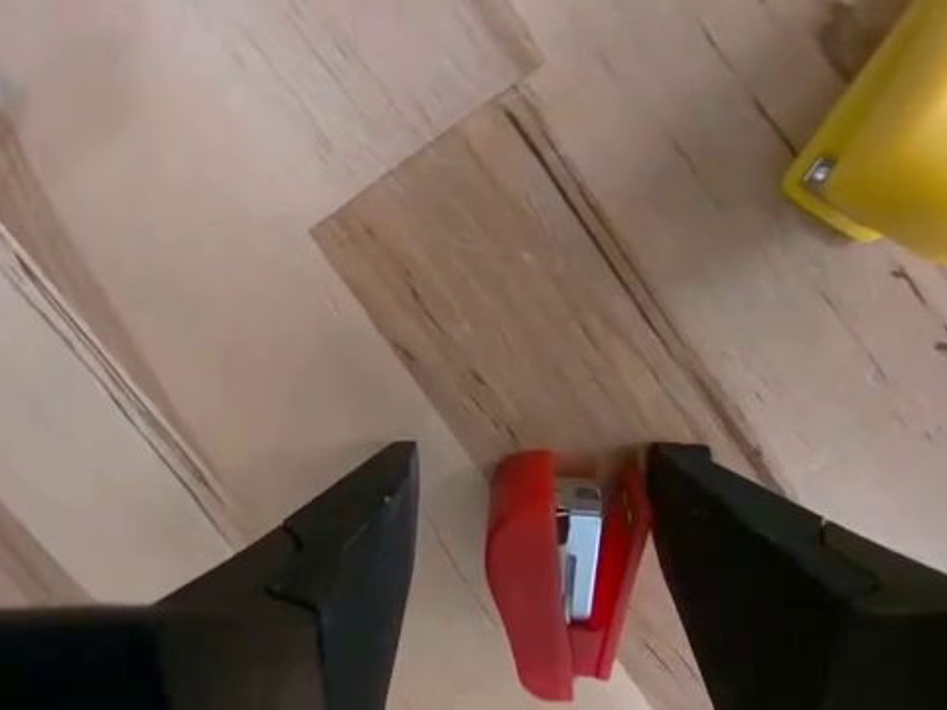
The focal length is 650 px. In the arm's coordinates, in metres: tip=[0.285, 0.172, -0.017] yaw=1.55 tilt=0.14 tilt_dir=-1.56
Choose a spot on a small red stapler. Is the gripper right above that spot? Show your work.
Small red stapler: pixel (567, 568)
Going straight down, the gripper lands at: (541, 468)
Error right in the picture: about 0.005 m
Error up in the picture: about -0.011 m
Picture right, in the arm's axes = (cos(yaw), sin(yaw)) = (cos(1.55), sin(1.55)) = (0.021, 1.000)
Picture up, in the arm's axes = (-sin(yaw), cos(yaw)) = (-1.000, 0.021)
Move = error right * picture right + error up * picture up = 0.005 * (0.021, 1.000) + (-0.011) * (-1.000, 0.021) = (0.011, 0.005) m
Target = tip + move = (0.285, 0.172) + (0.011, 0.005) = (0.296, 0.177) m
Length of the move = sqrt(0.011^2 + 0.005^2) = 0.012 m
Lined up (within 0.02 m)? 0.012 < 0.02, so yes
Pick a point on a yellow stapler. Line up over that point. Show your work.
Yellow stapler: pixel (944, 127)
Going straight down, the gripper lands at: (541, 468)
Error right in the picture: about 0.042 m
Error up in the picture: about 0.055 m
Picture right, in the arm's axes = (cos(yaw), sin(yaw)) = (cos(1.55), sin(1.55)) = (0.021, 1.000)
Picture up, in the arm's axes = (-sin(yaw), cos(yaw)) = (-1.000, 0.021)
Move = error right * picture right + error up * picture up = 0.042 * (0.021, 1.000) + 0.055 * (-1.000, 0.021) = (-0.054, 0.043) m
Target = tip + move = (0.285, 0.172) + (-0.054, 0.043) = (0.231, 0.215) m
Length of the move = sqrt((-0.054)^2 + 0.043^2) = 0.069 m
Lined up before moving (within 0.02 m)? 0.069 >= 0.02, so no
